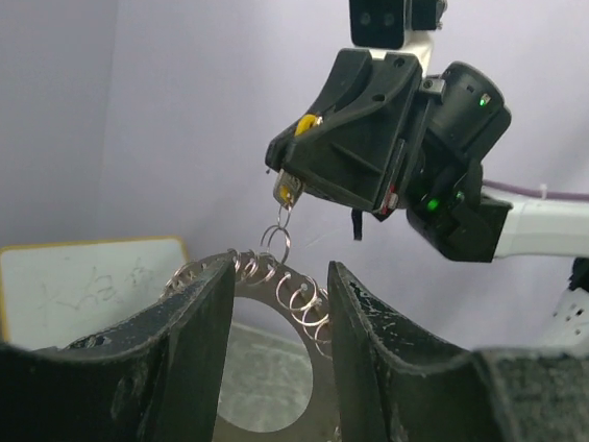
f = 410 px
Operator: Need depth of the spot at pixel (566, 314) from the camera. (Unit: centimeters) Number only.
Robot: 46.7
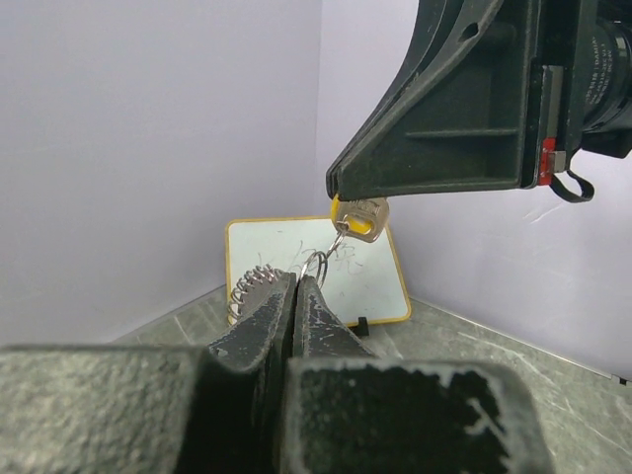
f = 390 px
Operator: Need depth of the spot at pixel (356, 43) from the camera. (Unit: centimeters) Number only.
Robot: 71.7
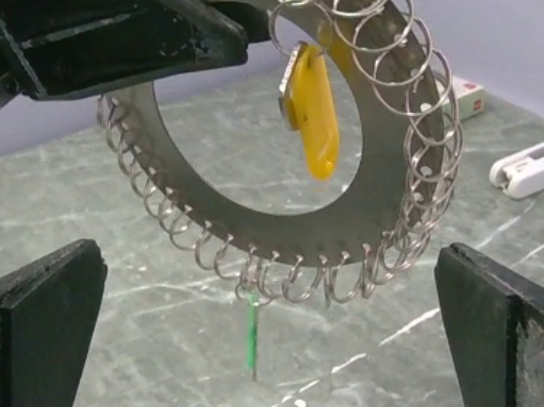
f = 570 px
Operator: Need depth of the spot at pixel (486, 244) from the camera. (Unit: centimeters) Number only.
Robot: 51.0
